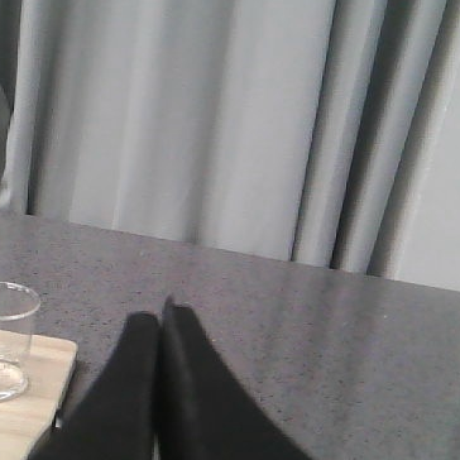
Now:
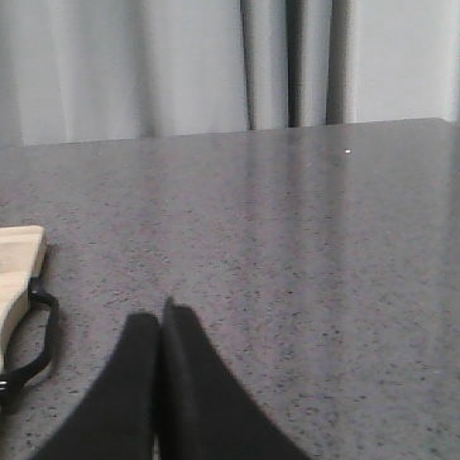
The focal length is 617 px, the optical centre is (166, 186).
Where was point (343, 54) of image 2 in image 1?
[398, 210]
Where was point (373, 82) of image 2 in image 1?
[422, 245]
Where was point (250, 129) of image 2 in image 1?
[291, 260]
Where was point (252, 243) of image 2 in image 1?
[276, 414]
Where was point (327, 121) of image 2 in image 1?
[369, 272]
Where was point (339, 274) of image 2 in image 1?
out of view
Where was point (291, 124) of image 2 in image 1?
[332, 265]
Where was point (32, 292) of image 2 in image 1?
[54, 426]
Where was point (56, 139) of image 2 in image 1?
[101, 222]
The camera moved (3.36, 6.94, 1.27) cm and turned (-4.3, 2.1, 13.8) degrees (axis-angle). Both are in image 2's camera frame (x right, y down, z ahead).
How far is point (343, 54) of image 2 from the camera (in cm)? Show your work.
In image 1: (398, 210)
Lens distortion: small
Corrected for the turn = (398, 210) rotated by (4.3, -2.1, -13.8) degrees = (367, 111)
Disparity in y = 111 − 54 = 57 px
Pixels from centre = 111 − 186 = -75 px
Depth = (focal length × move down − pixels from centre × move ahead) / disparity = (617 × 6.94 − (-75) × 1.27) / 57 = (4281.98 − (-95.25)) / 57 = 4377.23 / 57 = 76.8 cm
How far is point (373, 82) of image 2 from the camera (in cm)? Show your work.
In image 1: (422, 245)
Lens distortion: small
Corrected for the turn = (422, 245) rotated by (4.3, -2.1, -13.8) degrees = (397, 139)
Disparity in y = 139 − 82 = 57 px
Pixels from centre = 139 − 186 = -47 px
Depth = (focal length × move down − pixels from centre × move ahead) / disparity = (617 × 6.94 − (-47) × 1.27) / 57 = (4281.98 − (-59.69)) / 57 = 4341.67 / 57 = 76.2 cm
